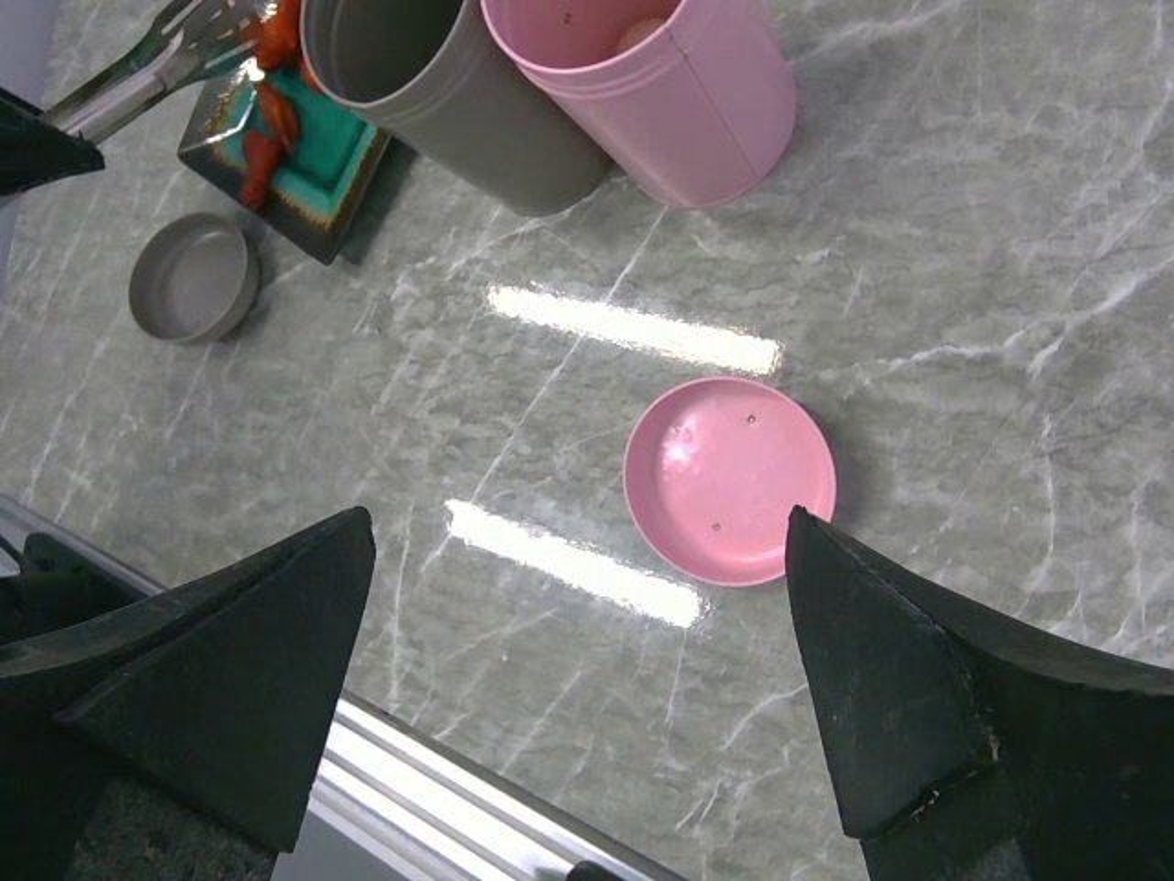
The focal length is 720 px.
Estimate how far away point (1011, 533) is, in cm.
34.6
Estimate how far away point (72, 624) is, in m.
0.605
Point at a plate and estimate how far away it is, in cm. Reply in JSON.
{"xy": [320, 184], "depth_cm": 53.8}
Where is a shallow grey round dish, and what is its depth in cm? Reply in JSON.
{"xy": [193, 279], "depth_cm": 59.3}
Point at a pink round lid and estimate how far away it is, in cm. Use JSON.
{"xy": [723, 454], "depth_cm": 39.6}
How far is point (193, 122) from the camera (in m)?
0.582
